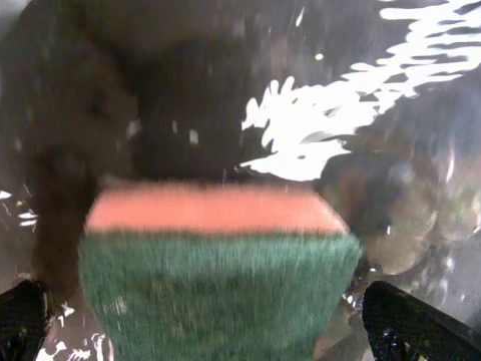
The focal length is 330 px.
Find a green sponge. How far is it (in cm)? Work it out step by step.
Location: (198, 297)
Edges: (85, 296), (340, 296)
Size in the image = 340 − 85 = 255 px
True size ≈ 6.1 cm
Depth = focal length × true size ÷ size in the image = 330 × 6.1 ÷ 255 = 7.9 cm
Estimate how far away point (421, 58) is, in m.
0.080
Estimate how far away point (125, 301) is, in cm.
7.5
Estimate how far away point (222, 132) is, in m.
0.084
